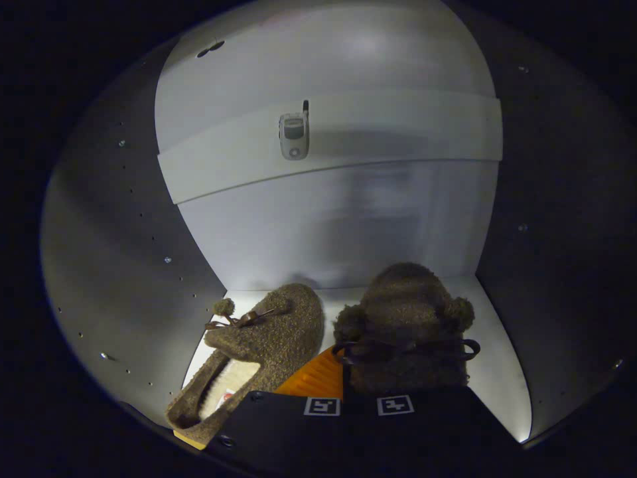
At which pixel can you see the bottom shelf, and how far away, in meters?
(499, 372), 0.097 meters

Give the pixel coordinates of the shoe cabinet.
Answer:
(127, 219)

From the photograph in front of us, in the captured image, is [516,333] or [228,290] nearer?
[516,333]

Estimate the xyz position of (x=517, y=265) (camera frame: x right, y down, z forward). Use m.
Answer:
(0.170, 0.025, 0.128)

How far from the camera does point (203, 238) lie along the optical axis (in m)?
0.240

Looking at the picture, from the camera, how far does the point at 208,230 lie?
23.1cm

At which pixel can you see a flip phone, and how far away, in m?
(294, 134), 0.162 m

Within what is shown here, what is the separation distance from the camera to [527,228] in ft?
0.370

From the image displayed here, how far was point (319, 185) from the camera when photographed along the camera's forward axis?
18.6 centimetres

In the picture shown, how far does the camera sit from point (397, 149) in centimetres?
15.6

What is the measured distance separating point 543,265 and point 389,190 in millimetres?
149

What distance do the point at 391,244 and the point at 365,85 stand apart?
174 mm

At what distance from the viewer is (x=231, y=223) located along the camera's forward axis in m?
0.222

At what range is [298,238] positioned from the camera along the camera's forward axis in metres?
0.221

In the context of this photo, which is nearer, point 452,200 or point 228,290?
point 452,200

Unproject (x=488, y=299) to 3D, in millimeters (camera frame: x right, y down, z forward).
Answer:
(177, 73, 171)

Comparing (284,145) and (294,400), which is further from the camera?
(284,145)

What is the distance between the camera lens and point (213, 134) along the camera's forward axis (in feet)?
0.547

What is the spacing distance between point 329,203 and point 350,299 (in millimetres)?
123

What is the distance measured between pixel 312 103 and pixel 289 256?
0.574 ft
